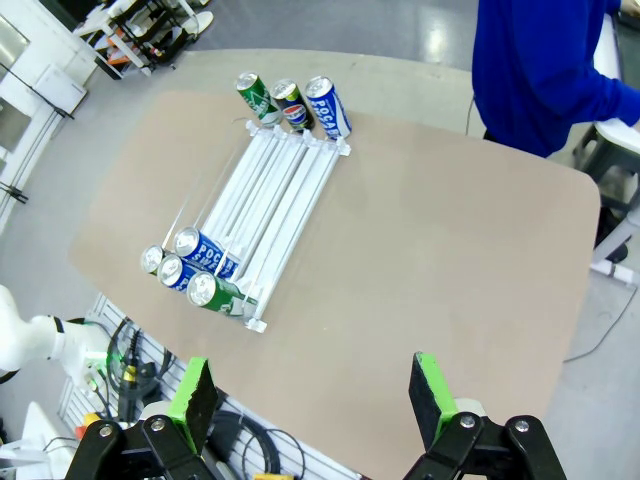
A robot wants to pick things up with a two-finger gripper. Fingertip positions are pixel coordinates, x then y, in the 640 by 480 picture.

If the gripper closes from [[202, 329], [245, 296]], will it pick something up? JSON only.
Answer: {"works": false, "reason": "slips"}

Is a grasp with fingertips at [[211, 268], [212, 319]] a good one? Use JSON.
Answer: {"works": true}

